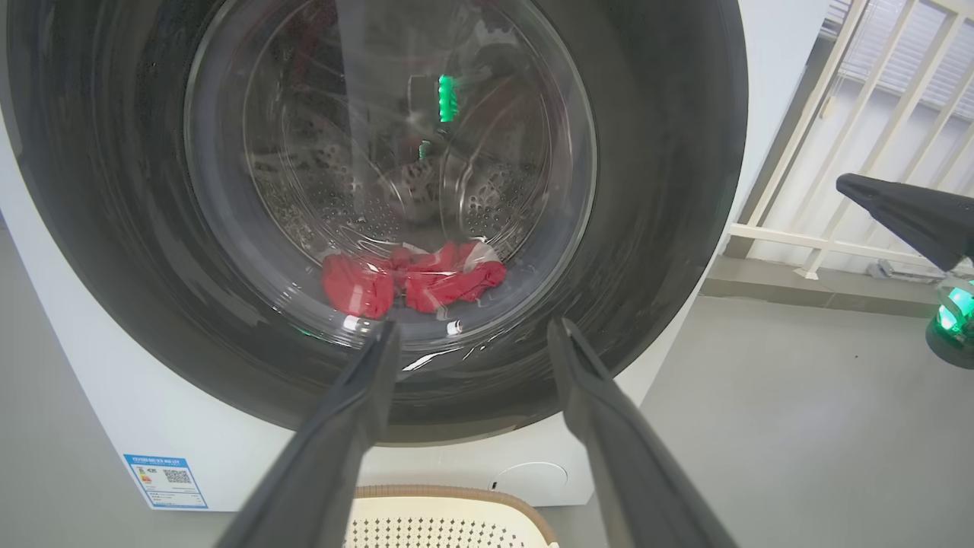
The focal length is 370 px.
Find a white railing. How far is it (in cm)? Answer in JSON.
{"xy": [859, 152], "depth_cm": 128.6}
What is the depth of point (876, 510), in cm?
63.9
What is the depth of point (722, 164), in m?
0.247
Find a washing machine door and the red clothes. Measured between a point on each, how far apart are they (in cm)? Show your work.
Washing machine door: pixel (669, 227), depth ≈ 27.6 cm
Red clothes: pixel (415, 278), depth ≈ 38.8 cm
Offset in the image plane ≈ 21.4 cm
Depth offset = 38.8 − 27.6 = 11.2 cm
Straight-line distance = √(offset in the image plane² + depth offset²) = √(21.4² + 11.2²) = 24.2 cm
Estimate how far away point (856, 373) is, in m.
1.037
